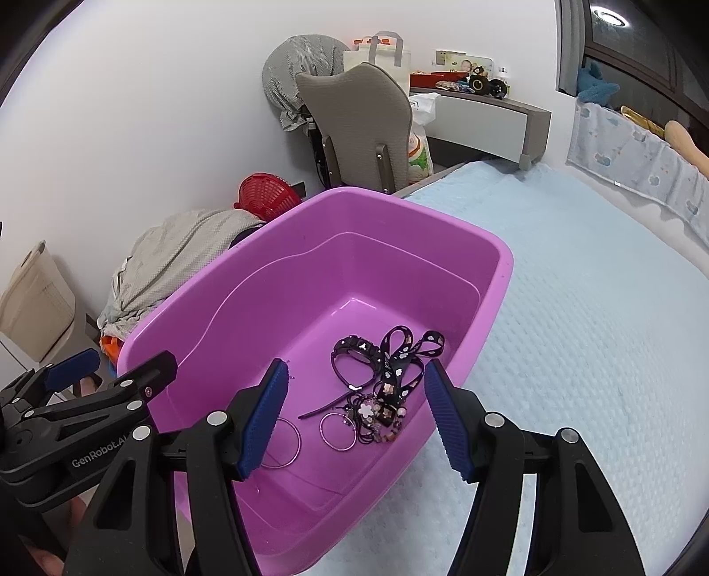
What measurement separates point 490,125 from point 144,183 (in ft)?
4.242

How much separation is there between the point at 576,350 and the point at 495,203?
0.458 metres

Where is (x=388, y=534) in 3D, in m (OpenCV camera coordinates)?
(0.036, 0.259, 0.220)

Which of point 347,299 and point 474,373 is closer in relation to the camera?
point 474,373

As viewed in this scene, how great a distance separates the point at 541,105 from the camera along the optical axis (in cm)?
72.7

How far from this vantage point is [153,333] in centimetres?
21.1

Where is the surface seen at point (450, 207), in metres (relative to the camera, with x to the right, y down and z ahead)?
(0.234, -0.235, 0.617)

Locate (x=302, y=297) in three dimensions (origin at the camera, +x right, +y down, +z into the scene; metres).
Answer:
(-0.076, -0.007, 0.376)

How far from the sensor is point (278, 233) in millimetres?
302

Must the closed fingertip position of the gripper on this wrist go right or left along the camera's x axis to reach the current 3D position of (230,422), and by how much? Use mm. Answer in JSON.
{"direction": "left", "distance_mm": 41}

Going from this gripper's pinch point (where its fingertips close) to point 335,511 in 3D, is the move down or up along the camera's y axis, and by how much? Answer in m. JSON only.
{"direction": "down", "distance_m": 0.074}

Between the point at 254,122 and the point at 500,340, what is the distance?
124.7cm

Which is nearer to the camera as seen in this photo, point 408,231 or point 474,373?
point 408,231

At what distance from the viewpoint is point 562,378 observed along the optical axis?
318 mm

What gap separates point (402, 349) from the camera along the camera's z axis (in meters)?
0.376

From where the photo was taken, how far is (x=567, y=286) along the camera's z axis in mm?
431

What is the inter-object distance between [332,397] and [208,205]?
42.56 inches

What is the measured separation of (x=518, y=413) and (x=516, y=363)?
0.256ft

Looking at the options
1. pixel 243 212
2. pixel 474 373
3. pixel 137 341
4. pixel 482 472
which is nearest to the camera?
pixel 482 472

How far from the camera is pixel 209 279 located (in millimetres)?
252

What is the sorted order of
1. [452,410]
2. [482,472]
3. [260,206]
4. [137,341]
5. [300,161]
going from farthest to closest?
[300,161]
[260,206]
[137,341]
[452,410]
[482,472]

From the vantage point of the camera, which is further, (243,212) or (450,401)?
(243,212)

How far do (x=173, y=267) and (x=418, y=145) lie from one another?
35.29 inches

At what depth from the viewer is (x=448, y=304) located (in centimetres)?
33.9

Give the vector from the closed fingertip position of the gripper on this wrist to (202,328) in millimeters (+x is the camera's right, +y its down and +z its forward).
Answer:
(-169, -8, 134)

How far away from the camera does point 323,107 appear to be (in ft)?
2.367

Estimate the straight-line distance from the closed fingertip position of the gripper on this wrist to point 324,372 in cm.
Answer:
24.9
